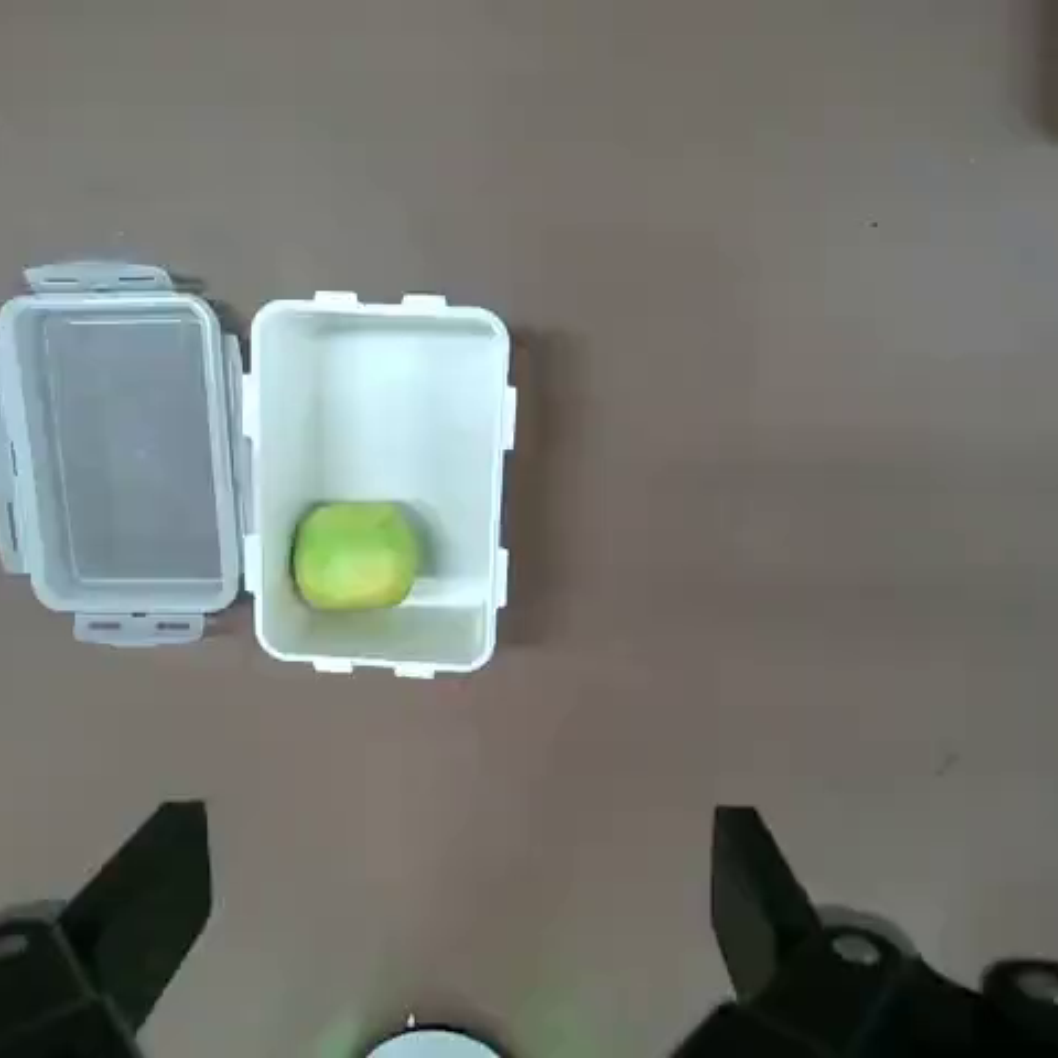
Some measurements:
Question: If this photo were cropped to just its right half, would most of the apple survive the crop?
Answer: no

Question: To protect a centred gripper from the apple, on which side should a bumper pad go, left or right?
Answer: left

